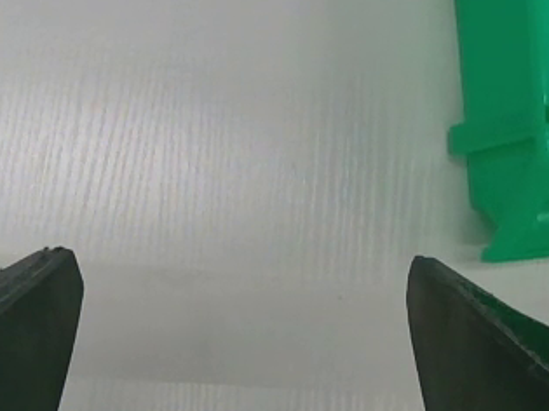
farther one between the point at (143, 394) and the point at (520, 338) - The point at (143, 394).
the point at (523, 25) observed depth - 272 millimetres.
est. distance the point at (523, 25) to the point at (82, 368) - 229 millimetres.
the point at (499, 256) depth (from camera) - 304 millimetres.
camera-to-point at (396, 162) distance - 320 millimetres.
